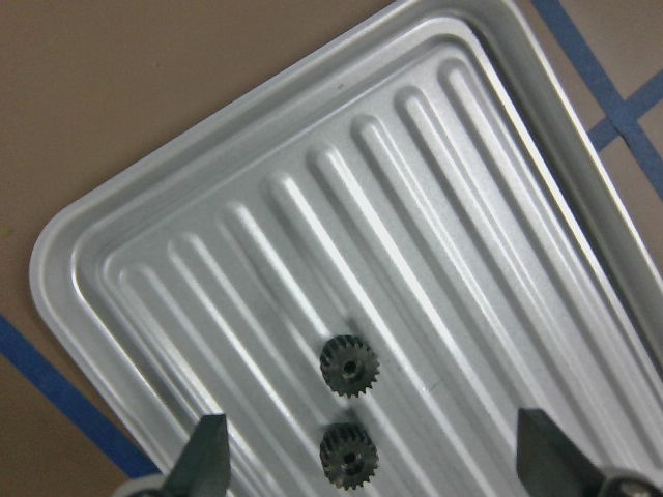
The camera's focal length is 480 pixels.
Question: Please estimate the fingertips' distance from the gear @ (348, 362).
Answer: 2.6 centimeters.

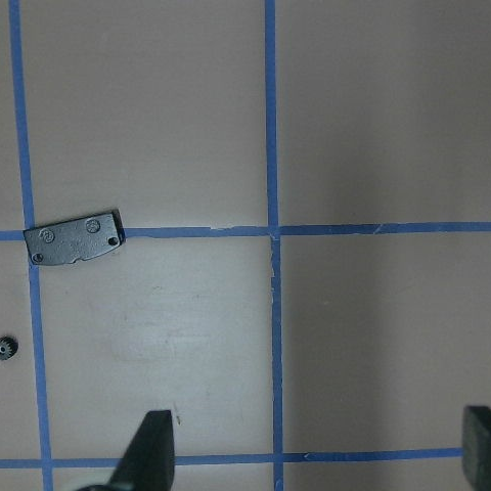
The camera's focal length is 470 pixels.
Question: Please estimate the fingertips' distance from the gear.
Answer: 41.9 centimeters.

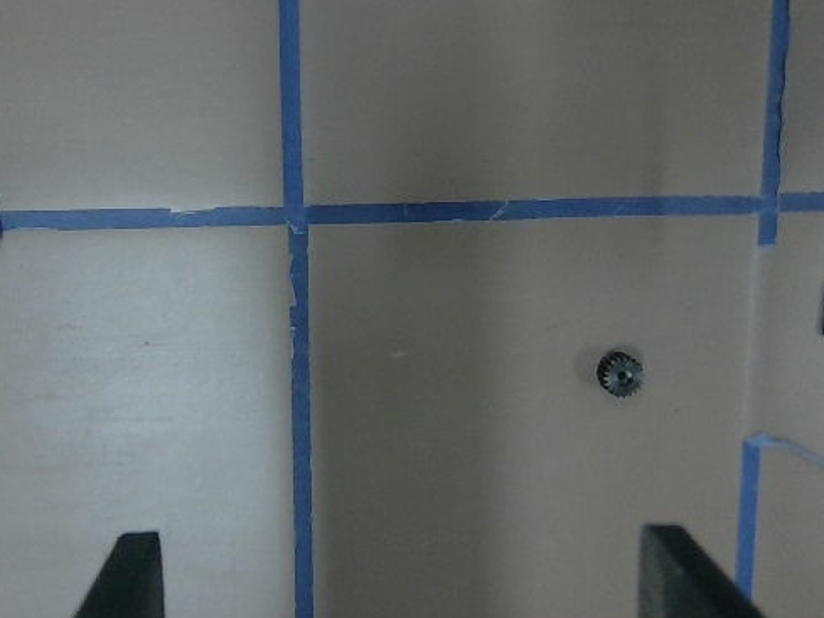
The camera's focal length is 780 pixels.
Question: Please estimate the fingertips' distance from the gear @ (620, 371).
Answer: 28.1 centimeters.

